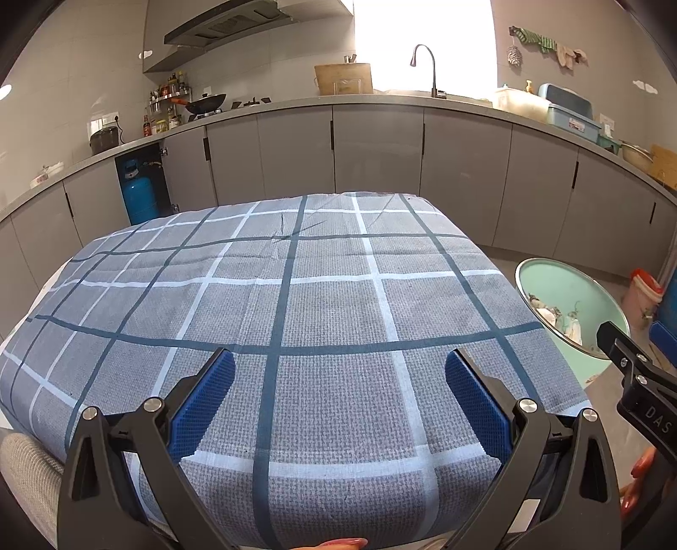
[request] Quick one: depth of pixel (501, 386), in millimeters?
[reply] Depth: 75 mm.
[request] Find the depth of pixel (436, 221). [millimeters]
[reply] Its depth is about 441 mm.
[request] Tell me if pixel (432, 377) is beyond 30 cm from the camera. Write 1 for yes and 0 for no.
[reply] 0
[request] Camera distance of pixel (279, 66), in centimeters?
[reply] Approximately 140.1 cm.
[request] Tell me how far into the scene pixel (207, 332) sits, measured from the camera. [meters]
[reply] I'd estimate 0.234 m.
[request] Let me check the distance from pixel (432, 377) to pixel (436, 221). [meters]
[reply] I get 0.327 m.
